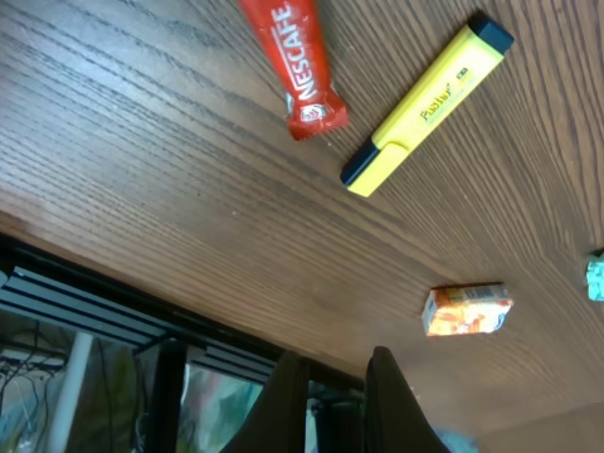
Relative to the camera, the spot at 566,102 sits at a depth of 0.227 m.
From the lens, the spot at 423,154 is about 0.251 m away.
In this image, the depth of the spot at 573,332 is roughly 0.486 m.
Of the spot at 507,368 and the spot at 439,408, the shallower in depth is the spot at 507,368.
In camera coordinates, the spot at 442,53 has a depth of 0.197 m.
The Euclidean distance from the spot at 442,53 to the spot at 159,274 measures 0.257 m.
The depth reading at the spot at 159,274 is 0.330 m.
